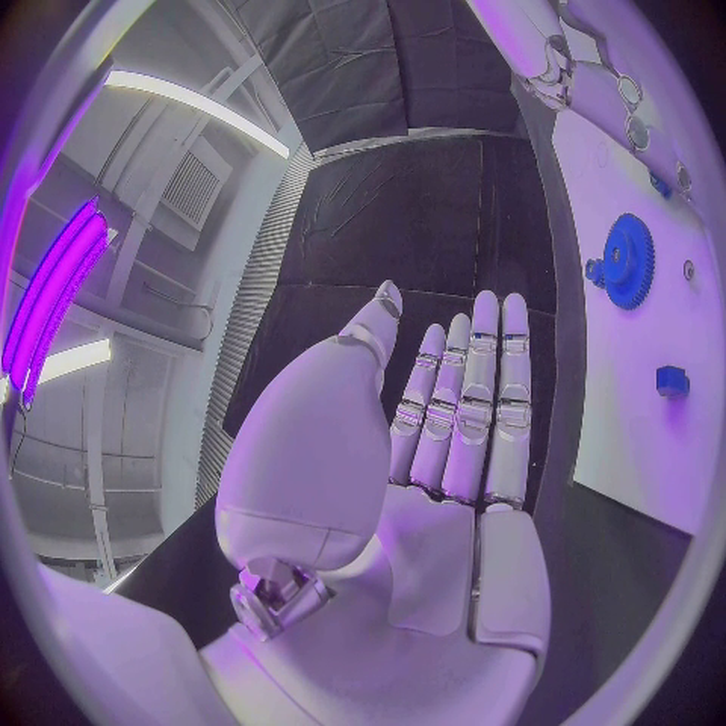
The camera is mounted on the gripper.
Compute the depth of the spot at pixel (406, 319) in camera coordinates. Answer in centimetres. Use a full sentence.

The range from the camera to the spot at pixel (406, 319) is 68.9 cm.

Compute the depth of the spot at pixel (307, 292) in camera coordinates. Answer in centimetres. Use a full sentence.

The range from the camera to the spot at pixel (307, 292) is 91.4 cm.

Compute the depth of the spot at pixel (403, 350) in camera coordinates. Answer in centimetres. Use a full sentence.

The range from the camera to the spot at pixel (403, 350) is 67.7 cm.

